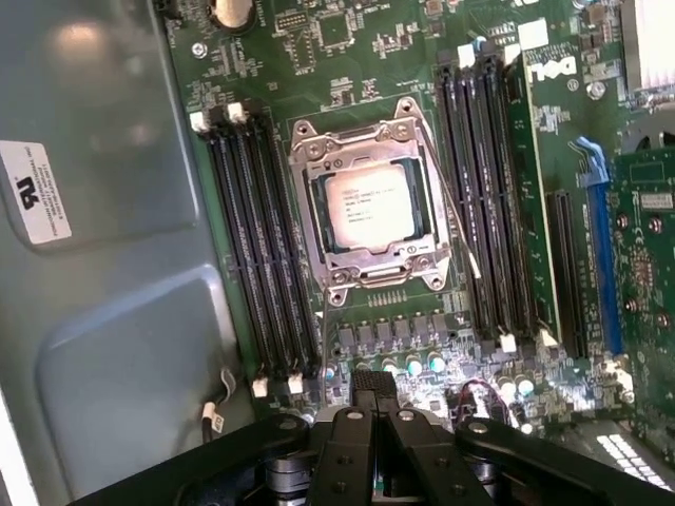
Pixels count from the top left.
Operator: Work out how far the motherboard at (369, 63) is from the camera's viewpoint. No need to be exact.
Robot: Approximately 21 cm.
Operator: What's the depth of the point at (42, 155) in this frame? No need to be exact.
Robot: Approximately 13 cm.
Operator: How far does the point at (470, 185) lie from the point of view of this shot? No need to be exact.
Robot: Approximately 22 cm.
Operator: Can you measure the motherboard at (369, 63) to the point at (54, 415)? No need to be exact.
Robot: Approximately 20 cm.
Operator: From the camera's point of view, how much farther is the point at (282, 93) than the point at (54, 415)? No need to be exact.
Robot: Approximately 10 cm.
